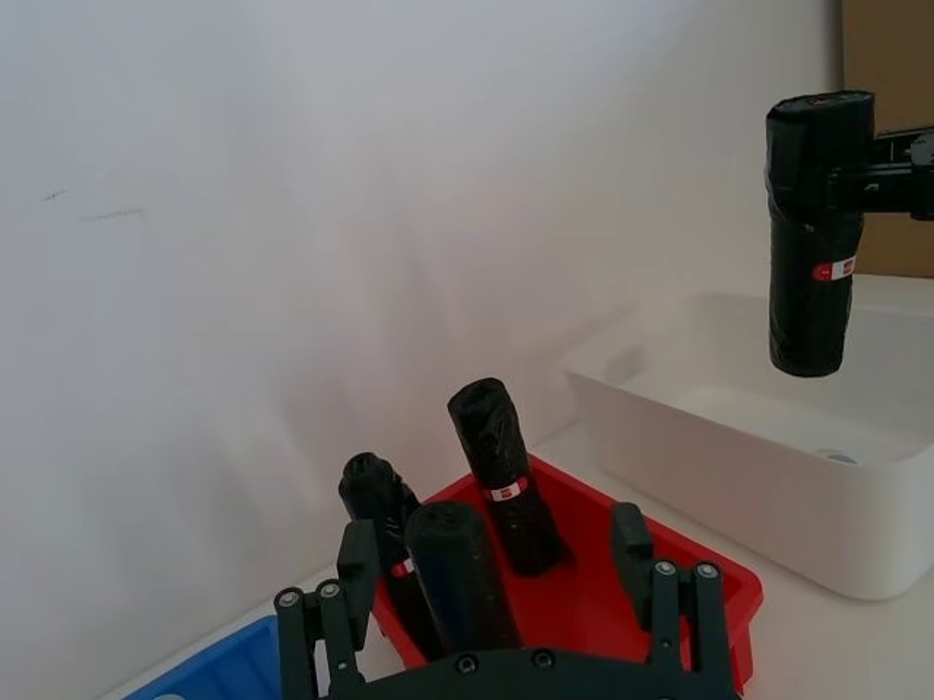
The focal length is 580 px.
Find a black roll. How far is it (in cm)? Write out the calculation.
Pixel: (482, 409)
Opposite edges: (481, 487), (530, 469)
Span in pixels = √((530 − 481)² + (487 − 469)²) = 52 px
True span ≈ 3.8 cm
Distance from the camera = focal length × true span ÷ span in pixels = 580 × 3.8 ÷ 52 = 42.4 cm
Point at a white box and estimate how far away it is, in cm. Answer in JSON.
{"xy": [812, 470], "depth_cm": 32.7}
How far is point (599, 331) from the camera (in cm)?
64.9
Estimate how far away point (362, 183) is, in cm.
49.3
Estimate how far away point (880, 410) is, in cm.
47.7
